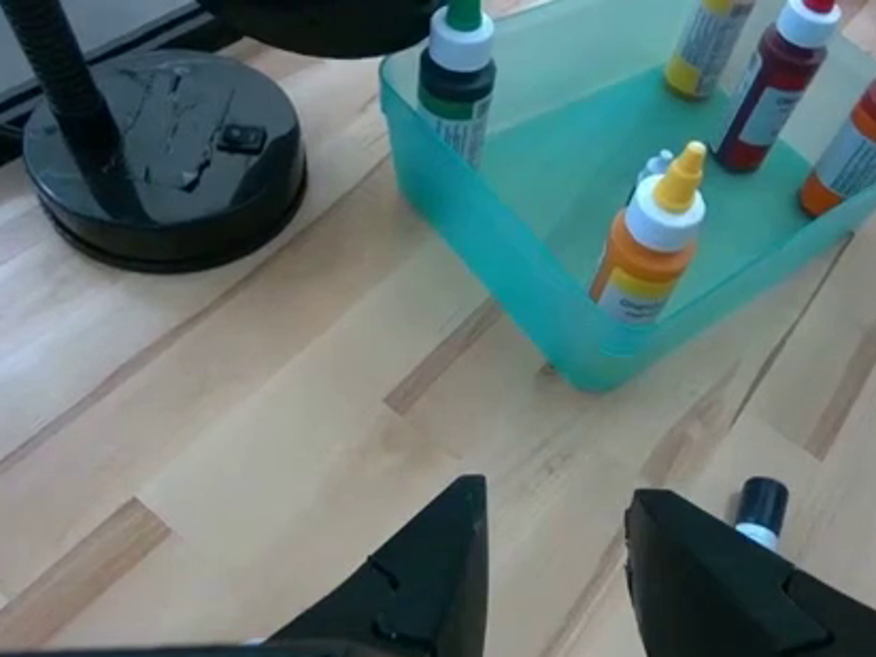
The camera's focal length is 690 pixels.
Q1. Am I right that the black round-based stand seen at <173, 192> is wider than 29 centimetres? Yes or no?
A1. No

